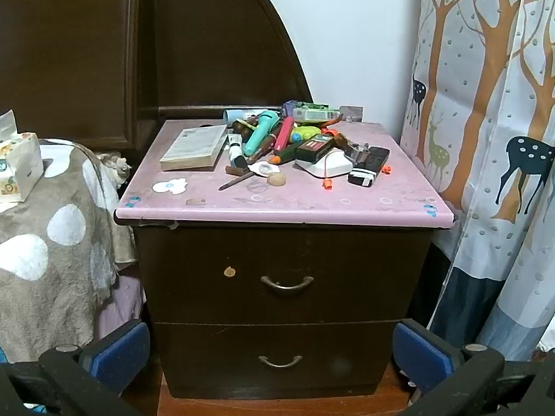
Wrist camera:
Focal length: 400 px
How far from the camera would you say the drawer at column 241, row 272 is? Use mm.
roughly 585 millimetres

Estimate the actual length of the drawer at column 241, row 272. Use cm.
roughly 43.4 centimetres

